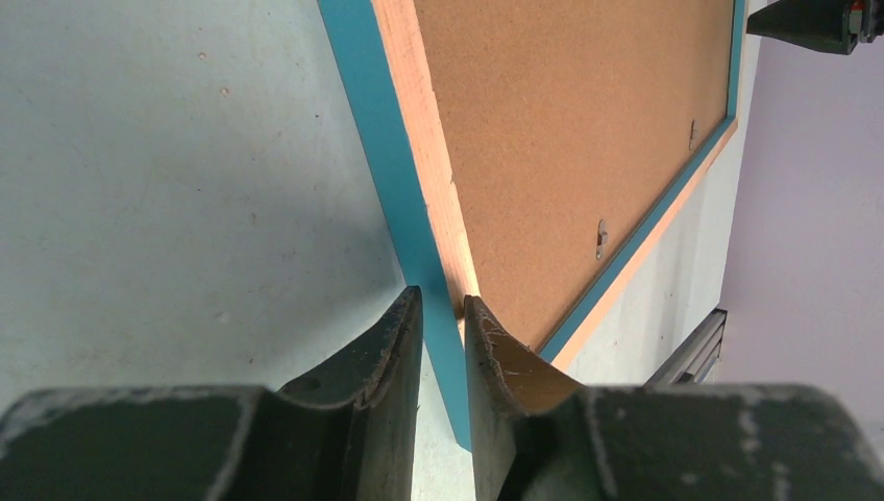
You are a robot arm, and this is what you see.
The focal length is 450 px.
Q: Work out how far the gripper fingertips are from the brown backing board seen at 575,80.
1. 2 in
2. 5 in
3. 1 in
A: 2
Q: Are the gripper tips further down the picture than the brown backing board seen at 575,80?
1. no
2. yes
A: 2
